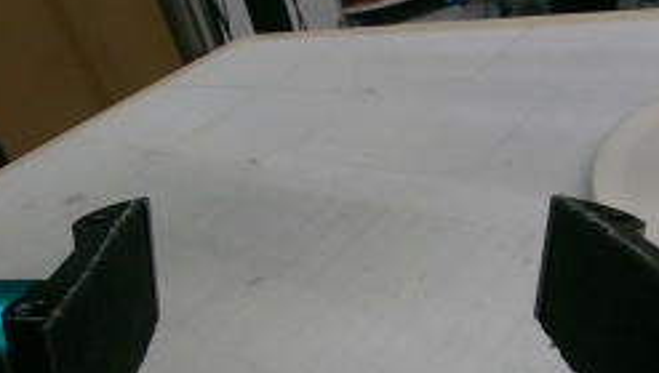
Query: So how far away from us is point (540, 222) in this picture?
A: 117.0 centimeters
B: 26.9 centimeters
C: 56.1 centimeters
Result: B: 26.9 centimeters
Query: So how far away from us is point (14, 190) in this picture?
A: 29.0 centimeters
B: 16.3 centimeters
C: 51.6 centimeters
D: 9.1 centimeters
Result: C: 51.6 centimeters
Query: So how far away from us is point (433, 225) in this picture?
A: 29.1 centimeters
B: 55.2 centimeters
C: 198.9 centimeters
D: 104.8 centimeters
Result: A: 29.1 centimeters
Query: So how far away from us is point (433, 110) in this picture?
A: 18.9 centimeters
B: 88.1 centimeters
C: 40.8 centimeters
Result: C: 40.8 centimeters
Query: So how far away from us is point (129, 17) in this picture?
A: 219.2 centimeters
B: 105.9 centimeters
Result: A: 219.2 centimeters
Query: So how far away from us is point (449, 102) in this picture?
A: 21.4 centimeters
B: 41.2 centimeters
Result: B: 41.2 centimeters
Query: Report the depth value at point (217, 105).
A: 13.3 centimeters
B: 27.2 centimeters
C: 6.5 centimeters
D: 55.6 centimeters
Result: D: 55.6 centimeters
